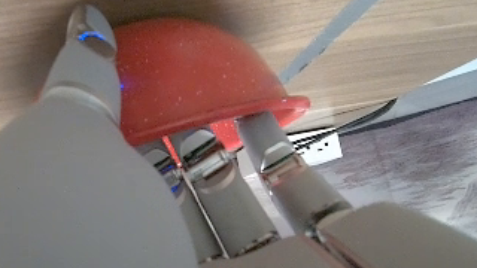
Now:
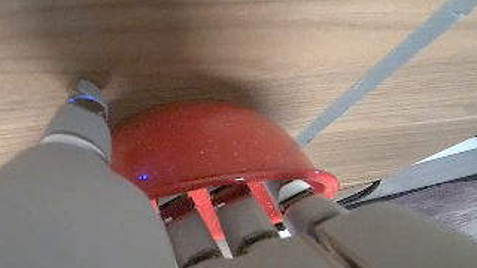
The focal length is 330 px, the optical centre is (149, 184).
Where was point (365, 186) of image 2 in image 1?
[379, 106]
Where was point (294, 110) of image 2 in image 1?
[306, 12]
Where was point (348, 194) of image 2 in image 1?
[359, 115]
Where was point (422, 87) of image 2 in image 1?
out of view
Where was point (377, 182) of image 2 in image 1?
[393, 101]
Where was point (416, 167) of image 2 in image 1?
[437, 84]
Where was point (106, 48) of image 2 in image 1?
out of view
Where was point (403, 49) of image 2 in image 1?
out of view
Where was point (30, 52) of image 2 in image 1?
out of view
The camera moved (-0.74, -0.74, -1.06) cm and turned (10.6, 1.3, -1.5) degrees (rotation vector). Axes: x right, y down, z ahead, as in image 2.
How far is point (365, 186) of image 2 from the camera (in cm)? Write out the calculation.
Same point in image 1: (379, 106)
Lens distortion: small, but non-square pixels can throw off triangulation
Depth ≈ 47.7 cm
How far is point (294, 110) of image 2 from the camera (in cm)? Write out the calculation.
Same point in image 1: (306, 12)
Lens distortion: small, but non-square pixels can throw off triangulation
Depth ≈ 20.7 cm
